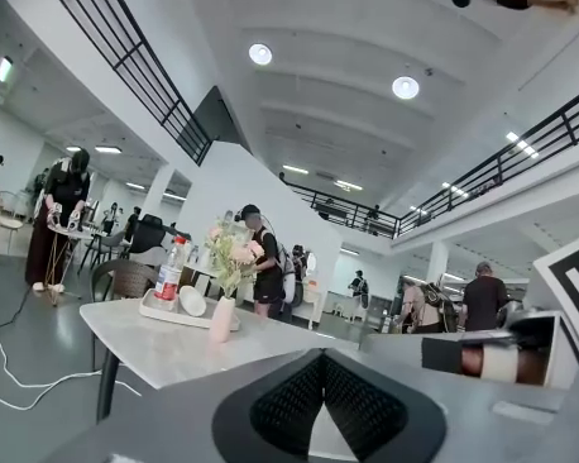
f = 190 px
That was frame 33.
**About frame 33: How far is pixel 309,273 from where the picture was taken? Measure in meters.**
3.87 m

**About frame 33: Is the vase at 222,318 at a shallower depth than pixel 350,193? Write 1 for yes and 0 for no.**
1

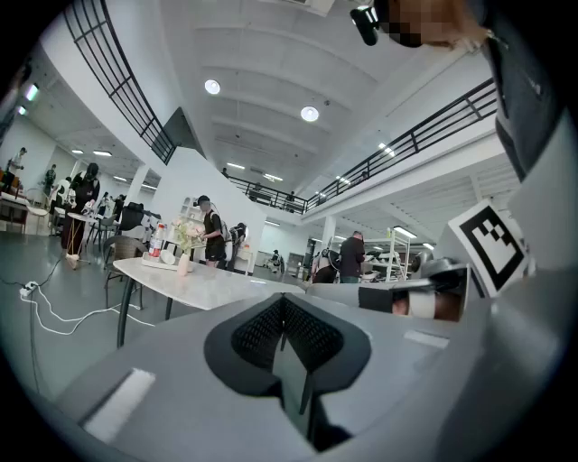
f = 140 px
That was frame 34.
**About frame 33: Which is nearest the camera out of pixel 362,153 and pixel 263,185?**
pixel 263,185

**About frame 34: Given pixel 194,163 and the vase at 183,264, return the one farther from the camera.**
pixel 194,163

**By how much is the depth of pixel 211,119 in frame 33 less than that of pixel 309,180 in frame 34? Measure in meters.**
2.28 m

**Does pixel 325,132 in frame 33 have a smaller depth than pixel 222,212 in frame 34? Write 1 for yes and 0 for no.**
0

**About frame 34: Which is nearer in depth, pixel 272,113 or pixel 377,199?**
pixel 377,199

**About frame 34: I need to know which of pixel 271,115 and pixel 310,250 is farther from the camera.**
pixel 310,250

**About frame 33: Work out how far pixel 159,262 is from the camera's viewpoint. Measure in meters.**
1.88 m

